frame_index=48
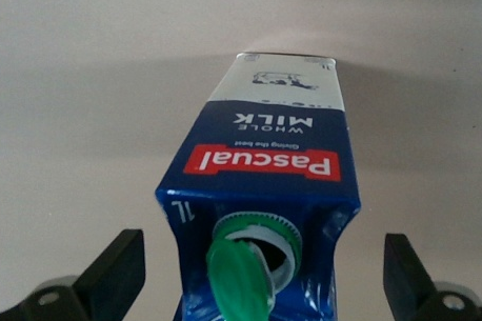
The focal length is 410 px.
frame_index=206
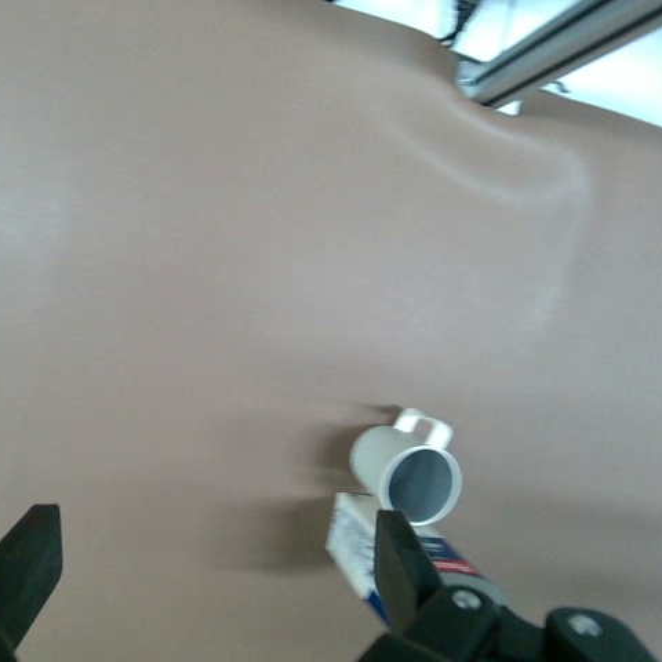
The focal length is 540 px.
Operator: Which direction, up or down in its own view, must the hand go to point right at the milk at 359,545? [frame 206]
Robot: Down.
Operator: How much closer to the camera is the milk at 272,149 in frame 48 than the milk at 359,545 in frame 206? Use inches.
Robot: 15.5 inches.
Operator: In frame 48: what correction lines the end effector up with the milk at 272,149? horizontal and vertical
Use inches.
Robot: Right 0.1 inches; up 1.7 inches.
